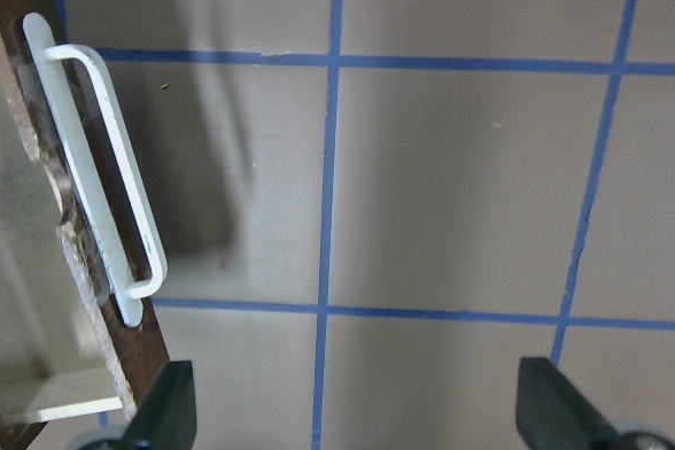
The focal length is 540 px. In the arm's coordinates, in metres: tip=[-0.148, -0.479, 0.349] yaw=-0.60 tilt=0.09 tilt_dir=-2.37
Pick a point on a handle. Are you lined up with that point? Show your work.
Handle: pixel (48, 53)
Where the gripper would land: (344, 171)
Error right in the image ≈ -0.173 m
Error up in the image ≈ 0.099 m
Image right, in the arm's axes = (cos(yaw), sin(yaw)) = (cos(-0.60), sin(-0.60)) = (0.825, -0.565)
Image up, in the arm's axes = (-sin(yaw), cos(yaw)) = (0.565, 0.825)
Move = error right × image right + error up × image up = -0.173 × (0.825, -0.565) + 0.099 × (0.565, 0.825) = (-0.087, 0.179) m
New position = tip + move = (-0.148, -0.479) + (-0.087, 0.179) = (-0.235, -0.300) m
Distance to move = √((-0.087)² + 0.179²) = 0.199 m
Lined up (within 0.02 m)? 0.199 ≥ 0.02, so no
